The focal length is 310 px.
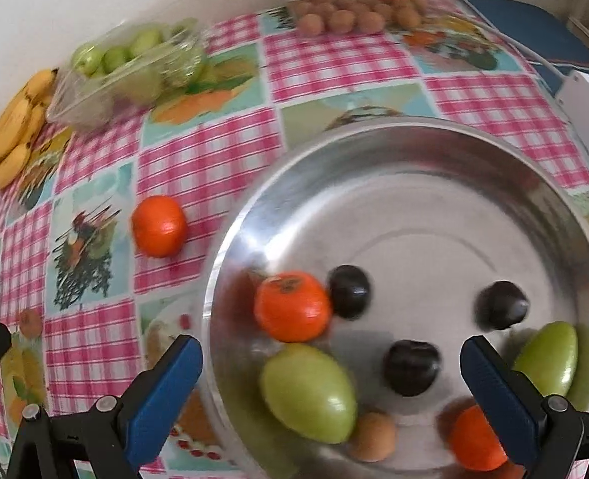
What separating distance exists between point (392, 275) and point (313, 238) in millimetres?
51

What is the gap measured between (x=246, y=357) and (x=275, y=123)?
0.16 meters

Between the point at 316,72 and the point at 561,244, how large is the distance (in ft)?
0.73

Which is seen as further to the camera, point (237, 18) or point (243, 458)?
point (237, 18)

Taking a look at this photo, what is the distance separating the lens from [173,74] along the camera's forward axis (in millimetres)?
231

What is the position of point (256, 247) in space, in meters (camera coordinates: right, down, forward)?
(-0.021, 0.005, 0.169)

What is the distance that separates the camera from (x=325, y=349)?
0.16m

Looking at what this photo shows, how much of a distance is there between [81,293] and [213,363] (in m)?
0.15

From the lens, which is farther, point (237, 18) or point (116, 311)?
point (237, 18)

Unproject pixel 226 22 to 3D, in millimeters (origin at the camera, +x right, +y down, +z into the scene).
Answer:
(-93, -270, 308)

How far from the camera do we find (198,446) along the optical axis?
0.489 feet

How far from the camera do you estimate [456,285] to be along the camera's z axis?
156mm

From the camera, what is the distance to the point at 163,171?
224mm

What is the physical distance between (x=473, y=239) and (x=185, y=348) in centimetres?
16.3

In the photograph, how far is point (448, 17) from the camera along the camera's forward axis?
0.25 meters

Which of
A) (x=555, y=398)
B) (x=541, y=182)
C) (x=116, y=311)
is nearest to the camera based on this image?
(x=555, y=398)

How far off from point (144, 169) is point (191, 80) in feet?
0.31

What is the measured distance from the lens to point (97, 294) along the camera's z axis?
198 mm

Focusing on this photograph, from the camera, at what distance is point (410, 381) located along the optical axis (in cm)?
12.5

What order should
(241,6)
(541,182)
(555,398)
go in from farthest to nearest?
(241,6) > (541,182) > (555,398)

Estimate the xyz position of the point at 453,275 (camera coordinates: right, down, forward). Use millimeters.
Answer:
(91, 21, 159)

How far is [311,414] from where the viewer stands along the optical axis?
11.9cm
